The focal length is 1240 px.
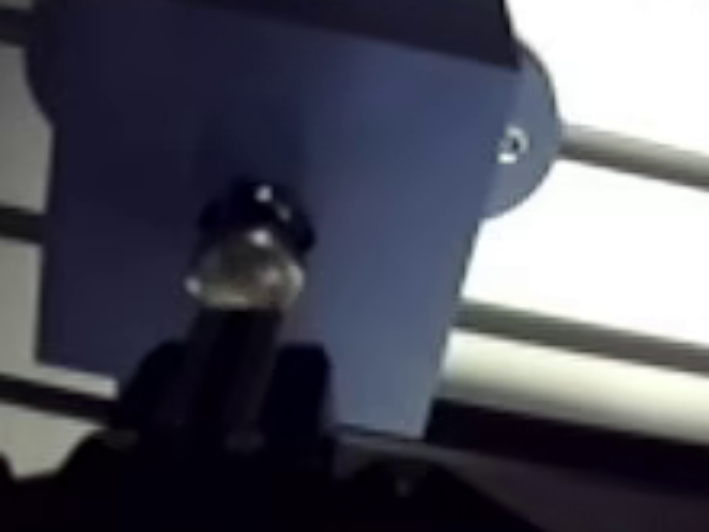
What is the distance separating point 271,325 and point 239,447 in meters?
0.036

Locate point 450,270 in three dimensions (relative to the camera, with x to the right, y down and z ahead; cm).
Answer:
(1.7, 0.1, 21.3)

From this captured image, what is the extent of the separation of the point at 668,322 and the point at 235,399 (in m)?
0.170

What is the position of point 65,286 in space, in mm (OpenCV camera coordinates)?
(-52, 4, 217)

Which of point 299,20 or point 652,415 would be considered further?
point 652,415

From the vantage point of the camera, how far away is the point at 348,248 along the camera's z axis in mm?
211

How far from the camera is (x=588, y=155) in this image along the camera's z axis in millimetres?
281

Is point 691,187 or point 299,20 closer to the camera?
point 299,20

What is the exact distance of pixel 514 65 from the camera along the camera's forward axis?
0.197 metres

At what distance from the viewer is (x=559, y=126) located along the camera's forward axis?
0.278 meters

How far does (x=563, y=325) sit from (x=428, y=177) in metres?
0.112

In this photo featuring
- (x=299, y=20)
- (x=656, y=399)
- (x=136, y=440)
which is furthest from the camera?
(x=656, y=399)

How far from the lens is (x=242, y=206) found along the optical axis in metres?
0.203

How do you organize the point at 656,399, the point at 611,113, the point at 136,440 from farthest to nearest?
the point at 656,399, the point at 611,113, the point at 136,440

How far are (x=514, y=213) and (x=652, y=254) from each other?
35 mm

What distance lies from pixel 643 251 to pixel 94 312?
0.134 meters

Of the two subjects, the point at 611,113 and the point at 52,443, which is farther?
the point at 52,443

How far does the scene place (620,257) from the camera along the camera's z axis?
0.288 metres

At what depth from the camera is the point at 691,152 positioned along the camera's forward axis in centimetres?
28.1

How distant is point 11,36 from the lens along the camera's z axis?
0.272m

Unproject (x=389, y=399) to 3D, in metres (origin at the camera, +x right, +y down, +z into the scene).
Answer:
(0.006, 0.024, 0.226)

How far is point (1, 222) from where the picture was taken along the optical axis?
0.296 m

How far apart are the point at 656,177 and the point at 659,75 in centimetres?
2.5
